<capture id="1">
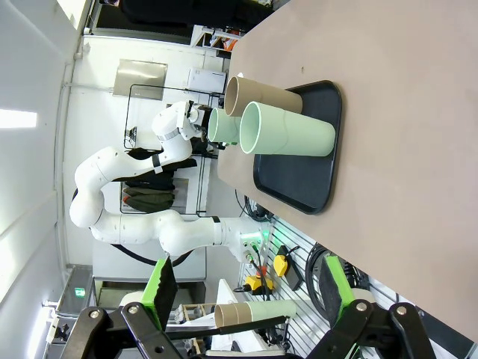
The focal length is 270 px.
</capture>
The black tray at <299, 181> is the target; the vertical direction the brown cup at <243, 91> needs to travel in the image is down.
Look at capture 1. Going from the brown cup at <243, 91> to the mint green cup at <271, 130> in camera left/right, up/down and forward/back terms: 4.3 cm to the right, 9.9 cm down and 9.8 cm back.
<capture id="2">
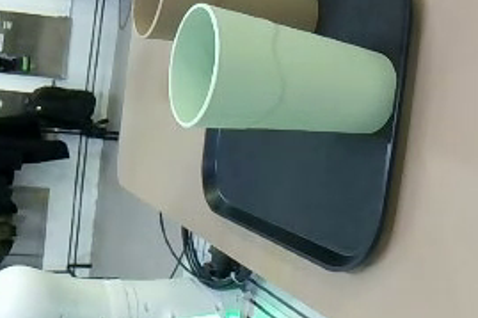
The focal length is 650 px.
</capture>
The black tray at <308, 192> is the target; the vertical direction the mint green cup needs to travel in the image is down.
